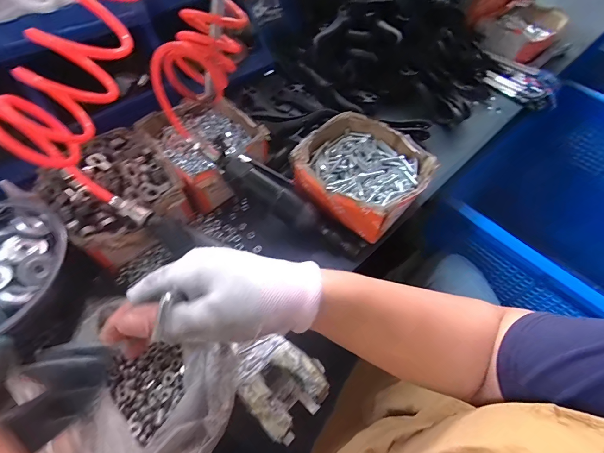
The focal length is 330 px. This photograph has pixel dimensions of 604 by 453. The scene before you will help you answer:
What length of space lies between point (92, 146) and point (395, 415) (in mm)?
587

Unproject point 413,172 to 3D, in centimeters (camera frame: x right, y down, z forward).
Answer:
(15.5, -7.5, 45.3)

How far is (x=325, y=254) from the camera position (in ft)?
1.462

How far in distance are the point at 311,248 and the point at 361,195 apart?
0.100 m

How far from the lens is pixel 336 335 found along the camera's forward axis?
0.270m

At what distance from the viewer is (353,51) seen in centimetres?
61.9

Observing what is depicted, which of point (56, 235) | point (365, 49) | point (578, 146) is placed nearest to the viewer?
point (56, 235)

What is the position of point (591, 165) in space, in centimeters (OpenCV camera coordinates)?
(81.2, -17.1, 91.9)

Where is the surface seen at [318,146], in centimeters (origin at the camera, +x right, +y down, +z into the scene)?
(2.4, -11.6, 47.8)

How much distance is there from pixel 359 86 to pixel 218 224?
379mm

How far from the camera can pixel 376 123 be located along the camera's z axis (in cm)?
48.4

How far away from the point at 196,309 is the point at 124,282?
26.6 centimetres

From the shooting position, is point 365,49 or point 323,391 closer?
point 323,391

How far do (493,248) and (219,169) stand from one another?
0.497m

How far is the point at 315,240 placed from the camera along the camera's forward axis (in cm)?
43.8

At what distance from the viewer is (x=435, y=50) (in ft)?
1.928

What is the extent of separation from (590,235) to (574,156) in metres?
0.288

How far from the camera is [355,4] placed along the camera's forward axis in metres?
0.637

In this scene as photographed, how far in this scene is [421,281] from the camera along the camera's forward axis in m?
0.620

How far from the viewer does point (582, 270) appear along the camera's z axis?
110.4 centimetres

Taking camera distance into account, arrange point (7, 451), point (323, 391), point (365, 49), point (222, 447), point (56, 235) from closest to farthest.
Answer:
point (7, 451) → point (323, 391) → point (56, 235) → point (222, 447) → point (365, 49)

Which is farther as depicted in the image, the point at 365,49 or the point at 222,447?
the point at 365,49

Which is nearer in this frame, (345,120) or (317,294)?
(317,294)
